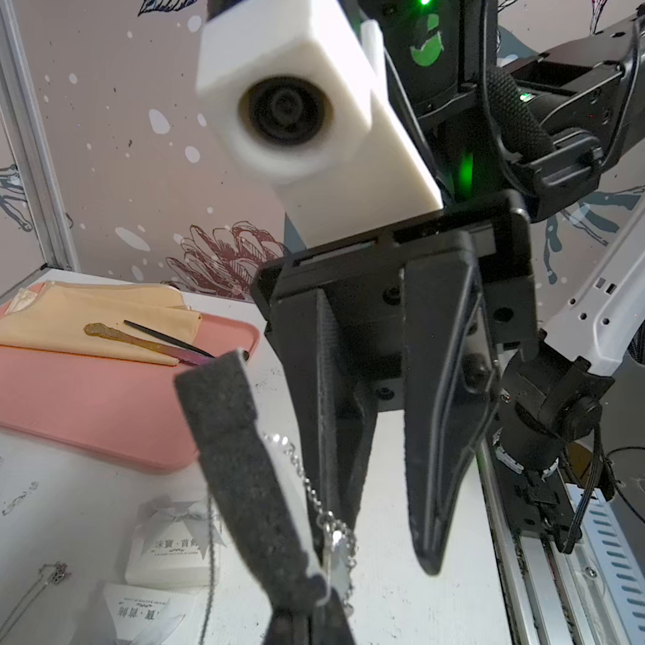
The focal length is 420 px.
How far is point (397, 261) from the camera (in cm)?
13.3
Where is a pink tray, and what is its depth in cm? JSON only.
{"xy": [98, 403], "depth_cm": 50.9}
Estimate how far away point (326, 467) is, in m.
0.122
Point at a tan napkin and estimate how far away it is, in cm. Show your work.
Location: (43, 320)
Edge pixels: (10, 307), (197, 329)
Span in the image = √((197 − 10)² + (329 − 307)²) = 188 px
Physical span ≈ 28.0 cm
Depth = focal length × physical span / span in the image = 420 × 28.0 / 188 = 62.6 cm
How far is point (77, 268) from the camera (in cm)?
82.1
